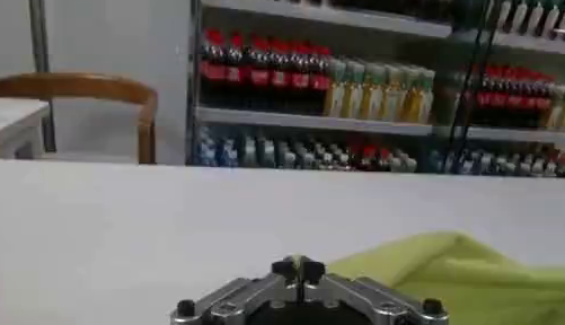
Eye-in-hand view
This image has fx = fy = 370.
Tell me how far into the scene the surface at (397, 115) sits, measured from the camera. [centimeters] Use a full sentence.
The camera sees the surface at (397, 115) at a depth of 142.8 centimeters.
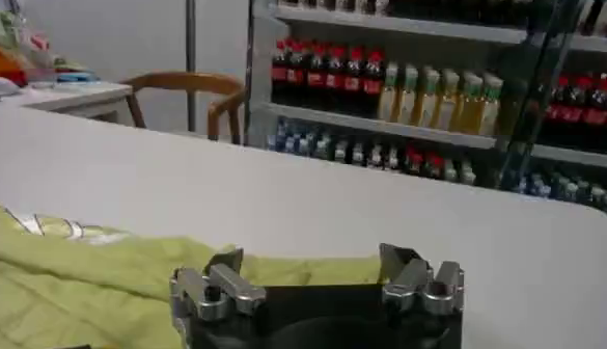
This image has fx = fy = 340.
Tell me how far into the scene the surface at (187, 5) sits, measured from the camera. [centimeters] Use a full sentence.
The camera sees the surface at (187, 5) at a depth of 192.8 centimeters.
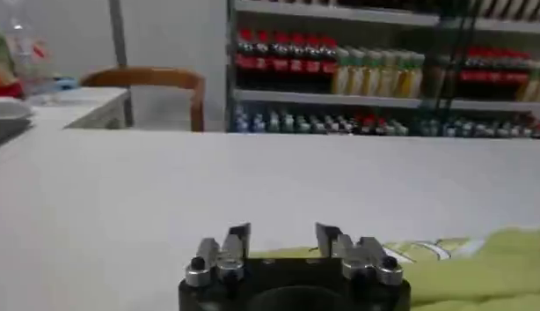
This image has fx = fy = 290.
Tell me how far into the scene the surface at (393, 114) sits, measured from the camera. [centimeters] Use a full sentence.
The camera sees the surface at (393, 114) at a depth of 158.8 centimeters.
